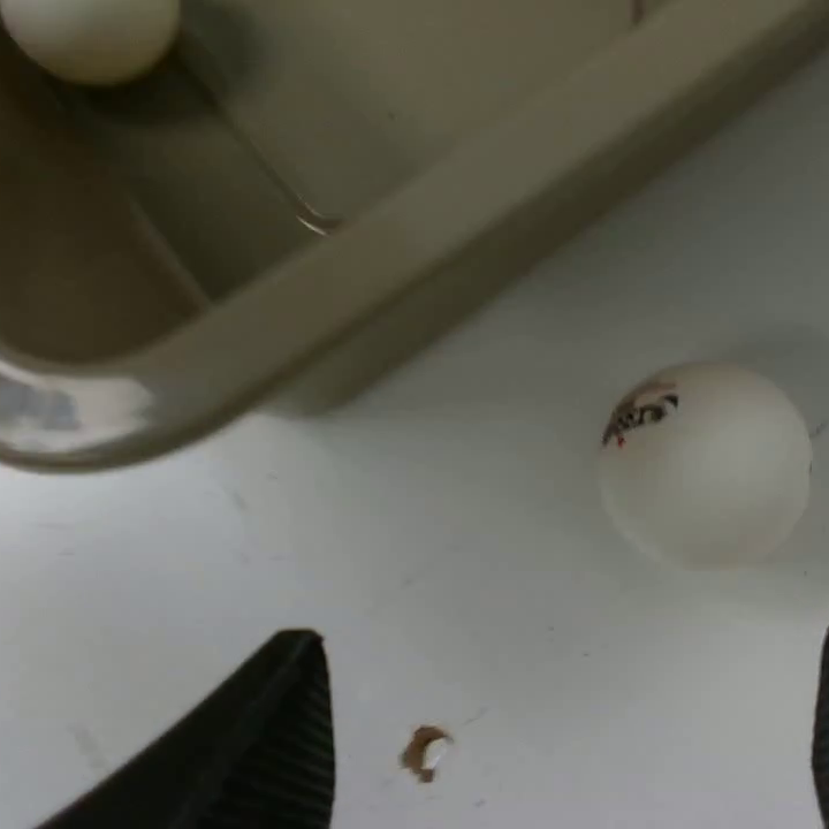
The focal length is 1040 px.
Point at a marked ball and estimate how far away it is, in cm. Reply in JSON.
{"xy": [705, 466], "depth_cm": 19.3}
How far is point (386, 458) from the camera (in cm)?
23.9
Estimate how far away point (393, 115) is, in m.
0.277
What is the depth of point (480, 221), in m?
0.158
